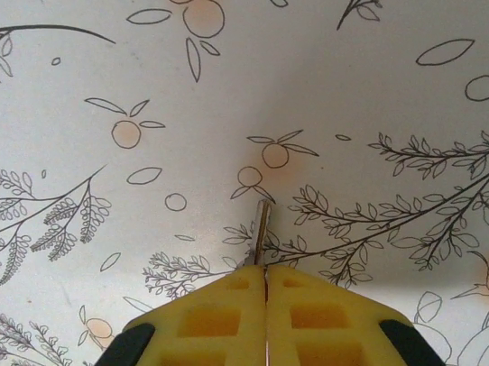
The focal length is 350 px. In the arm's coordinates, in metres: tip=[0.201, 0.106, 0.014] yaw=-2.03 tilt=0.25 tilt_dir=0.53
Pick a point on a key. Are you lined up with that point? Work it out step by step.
Key: at (262, 233)
Where the gripper would land: (270, 269)
Error right in the picture ≈ -0.001 m
Error up in the picture ≈ 0.012 m
Picture right, in the arm's axes = (cos(yaw), sin(yaw)) = (cos(-2.03), sin(-2.03)) = (-0.443, -0.896)
Picture up, in the arm's axes = (-sin(yaw), cos(yaw)) = (0.896, -0.443)
Move = error right × picture right + error up × picture up = -0.001 × (-0.443, -0.896) + 0.012 × (0.896, -0.443) = (0.011, -0.004) m
New position = tip + move = (0.201, 0.106) + (0.011, -0.004) = (0.212, 0.102) m
Length of the move = √(0.011² + (-0.004)²) = 0.012 m
Lined up (within 0.02 m)? 0.012 < 0.02, so yes
